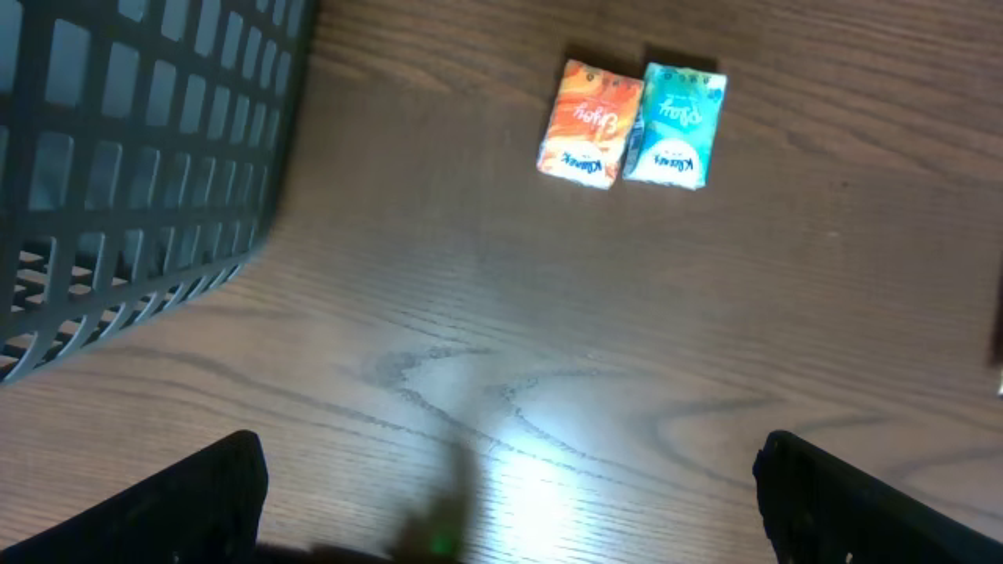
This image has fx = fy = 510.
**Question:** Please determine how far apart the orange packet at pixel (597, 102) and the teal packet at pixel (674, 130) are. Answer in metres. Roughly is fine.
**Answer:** 0.05 metres

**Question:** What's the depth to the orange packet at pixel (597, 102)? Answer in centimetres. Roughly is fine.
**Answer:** 33 centimetres

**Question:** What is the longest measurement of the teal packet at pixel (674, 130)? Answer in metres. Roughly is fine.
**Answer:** 0.07 metres

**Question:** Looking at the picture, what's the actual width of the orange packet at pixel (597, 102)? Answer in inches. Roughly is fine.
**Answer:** 2 inches

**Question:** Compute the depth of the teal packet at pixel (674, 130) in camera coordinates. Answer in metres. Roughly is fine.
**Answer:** 0.33 metres

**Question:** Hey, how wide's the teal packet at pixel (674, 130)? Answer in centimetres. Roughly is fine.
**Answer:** 5 centimetres

